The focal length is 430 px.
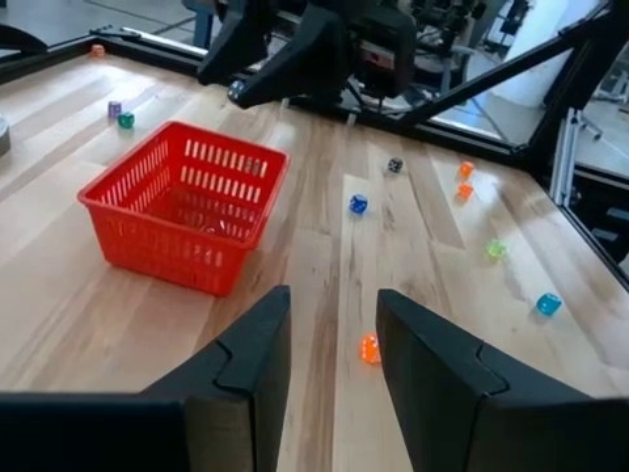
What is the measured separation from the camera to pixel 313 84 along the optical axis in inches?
11.89

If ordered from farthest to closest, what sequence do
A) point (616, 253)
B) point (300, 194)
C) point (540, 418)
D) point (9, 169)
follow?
point (616, 253) → point (300, 194) → point (9, 169) → point (540, 418)

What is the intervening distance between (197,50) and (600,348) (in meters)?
0.73

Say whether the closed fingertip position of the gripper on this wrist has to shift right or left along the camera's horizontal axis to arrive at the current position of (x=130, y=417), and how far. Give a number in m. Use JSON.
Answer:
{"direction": "left", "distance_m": 0.020}

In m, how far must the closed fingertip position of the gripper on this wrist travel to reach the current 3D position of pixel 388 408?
0.17

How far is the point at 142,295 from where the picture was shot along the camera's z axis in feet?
0.91

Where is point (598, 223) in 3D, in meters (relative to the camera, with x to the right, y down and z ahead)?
(0.484, -0.021, 0.742)

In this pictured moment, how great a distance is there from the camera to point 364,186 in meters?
0.51

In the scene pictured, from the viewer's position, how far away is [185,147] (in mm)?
379

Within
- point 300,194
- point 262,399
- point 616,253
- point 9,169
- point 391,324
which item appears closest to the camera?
point 262,399

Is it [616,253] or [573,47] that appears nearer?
[573,47]

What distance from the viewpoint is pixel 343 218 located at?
43.2 centimetres

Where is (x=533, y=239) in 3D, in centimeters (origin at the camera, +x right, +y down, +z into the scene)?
(25.9, 0.4, 51.2)

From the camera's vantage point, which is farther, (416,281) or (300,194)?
(300,194)

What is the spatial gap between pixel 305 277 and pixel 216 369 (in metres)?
0.27

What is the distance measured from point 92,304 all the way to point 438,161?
532mm

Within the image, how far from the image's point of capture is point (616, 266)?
50.7 cm

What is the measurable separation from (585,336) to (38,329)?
419 millimetres

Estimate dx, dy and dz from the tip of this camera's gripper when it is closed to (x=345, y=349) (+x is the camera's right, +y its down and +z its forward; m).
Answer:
(0.015, 0.056, 0.178)

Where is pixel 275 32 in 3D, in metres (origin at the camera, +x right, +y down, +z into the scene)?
(-0.030, -0.157, 0.326)

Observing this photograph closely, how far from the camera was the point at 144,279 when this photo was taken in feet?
0.94

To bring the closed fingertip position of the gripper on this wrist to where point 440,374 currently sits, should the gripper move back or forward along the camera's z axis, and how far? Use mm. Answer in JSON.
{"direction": "back", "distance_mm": 40}

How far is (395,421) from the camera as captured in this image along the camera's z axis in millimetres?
251

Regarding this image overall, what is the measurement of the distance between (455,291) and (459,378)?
33.1cm

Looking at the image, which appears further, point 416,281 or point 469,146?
point 469,146

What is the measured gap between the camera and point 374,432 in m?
0.24

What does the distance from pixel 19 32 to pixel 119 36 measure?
0.20m
